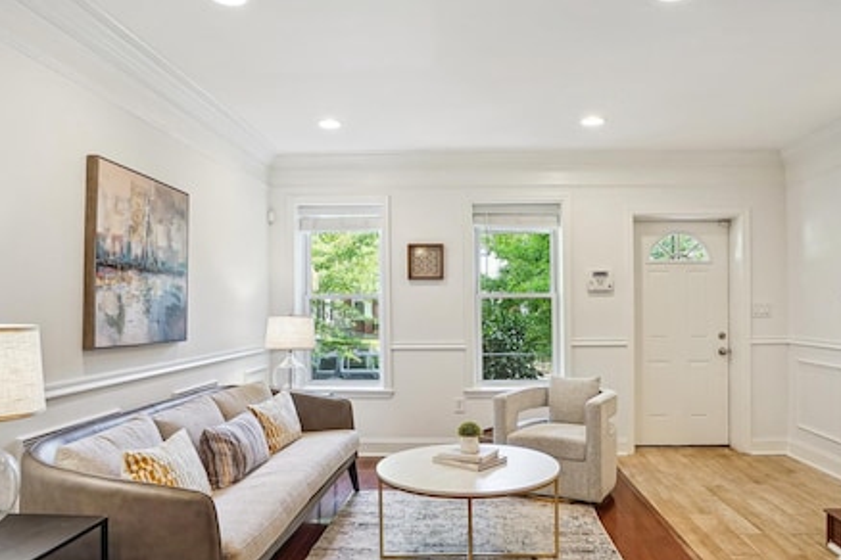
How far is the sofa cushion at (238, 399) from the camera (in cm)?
375.6
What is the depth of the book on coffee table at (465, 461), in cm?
309.0
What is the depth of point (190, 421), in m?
3.10
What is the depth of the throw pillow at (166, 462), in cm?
238.1
